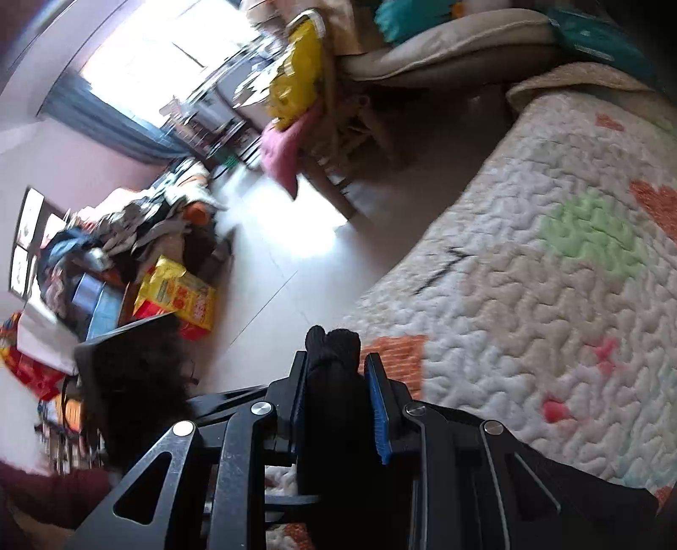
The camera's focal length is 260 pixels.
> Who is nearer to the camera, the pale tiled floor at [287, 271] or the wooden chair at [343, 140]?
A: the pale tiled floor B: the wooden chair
B: the wooden chair
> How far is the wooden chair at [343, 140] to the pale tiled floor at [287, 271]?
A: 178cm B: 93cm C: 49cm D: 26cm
C: 49cm
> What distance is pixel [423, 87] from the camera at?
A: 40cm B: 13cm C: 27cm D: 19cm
A: 40cm
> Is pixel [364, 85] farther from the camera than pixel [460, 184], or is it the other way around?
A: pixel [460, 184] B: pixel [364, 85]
A: pixel [460, 184]
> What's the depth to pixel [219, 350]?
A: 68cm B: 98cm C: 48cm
B: 98cm
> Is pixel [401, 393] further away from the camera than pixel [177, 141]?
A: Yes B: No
B: No
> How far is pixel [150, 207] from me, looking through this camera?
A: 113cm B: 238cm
A: 113cm
